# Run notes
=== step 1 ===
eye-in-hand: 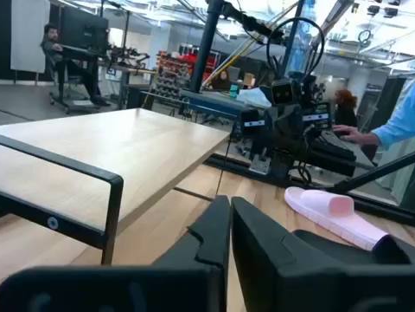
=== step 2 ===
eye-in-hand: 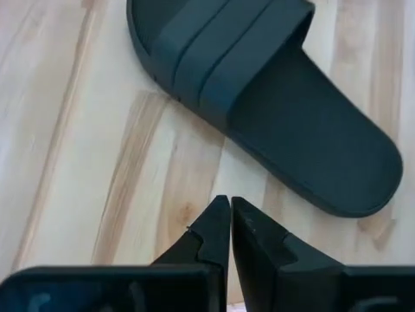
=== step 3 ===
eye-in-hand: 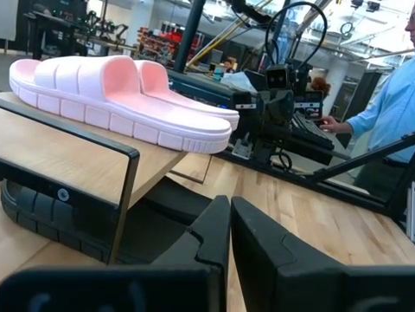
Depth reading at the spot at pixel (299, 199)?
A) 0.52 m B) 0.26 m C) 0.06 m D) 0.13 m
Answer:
A) 0.52 m
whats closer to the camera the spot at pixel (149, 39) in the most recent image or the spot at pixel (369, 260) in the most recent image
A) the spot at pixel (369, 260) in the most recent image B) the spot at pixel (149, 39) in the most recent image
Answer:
A) the spot at pixel (369, 260) in the most recent image
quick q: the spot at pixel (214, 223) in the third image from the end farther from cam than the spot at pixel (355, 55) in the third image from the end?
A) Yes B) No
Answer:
B) No
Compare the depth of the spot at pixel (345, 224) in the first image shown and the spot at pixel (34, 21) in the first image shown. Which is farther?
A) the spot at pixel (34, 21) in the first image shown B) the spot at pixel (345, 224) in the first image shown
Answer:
A) the spot at pixel (34, 21) in the first image shown
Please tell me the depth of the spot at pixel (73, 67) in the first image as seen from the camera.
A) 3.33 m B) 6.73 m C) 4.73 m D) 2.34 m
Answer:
A) 3.33 m
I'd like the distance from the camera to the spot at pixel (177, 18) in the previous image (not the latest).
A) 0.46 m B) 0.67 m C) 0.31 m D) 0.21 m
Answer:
D) 0.21 m
